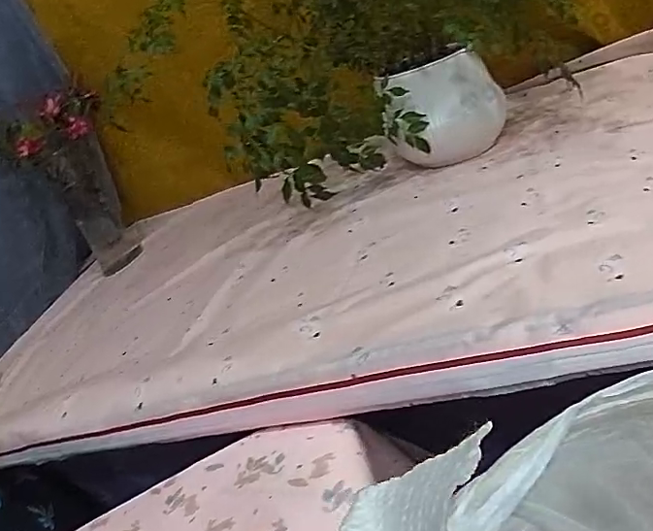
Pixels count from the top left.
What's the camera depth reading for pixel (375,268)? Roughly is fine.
23in
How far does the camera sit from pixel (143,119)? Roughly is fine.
47in
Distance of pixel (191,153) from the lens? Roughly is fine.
49in
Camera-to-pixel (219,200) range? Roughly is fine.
48in
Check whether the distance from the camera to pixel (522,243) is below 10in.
No
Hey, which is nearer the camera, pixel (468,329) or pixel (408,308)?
Pixel (468,329)
